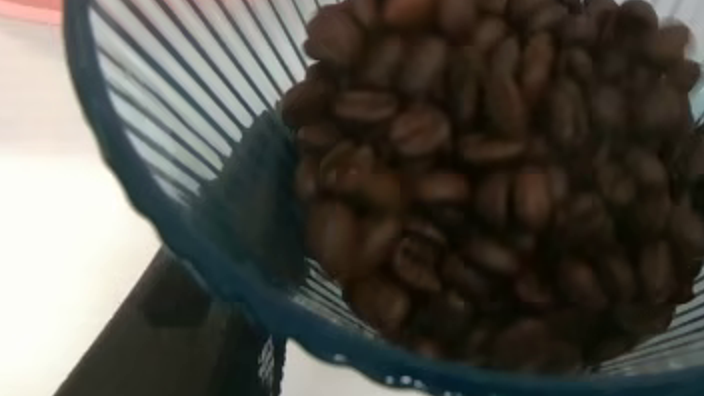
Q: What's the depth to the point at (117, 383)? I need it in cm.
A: 7.8
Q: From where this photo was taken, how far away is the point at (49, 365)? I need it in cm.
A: 21.9
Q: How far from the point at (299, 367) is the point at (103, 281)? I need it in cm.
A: 8.2
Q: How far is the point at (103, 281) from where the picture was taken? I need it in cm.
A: 22.1
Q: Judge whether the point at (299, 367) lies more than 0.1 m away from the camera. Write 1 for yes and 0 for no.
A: 1
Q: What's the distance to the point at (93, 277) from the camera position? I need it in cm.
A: 21.9
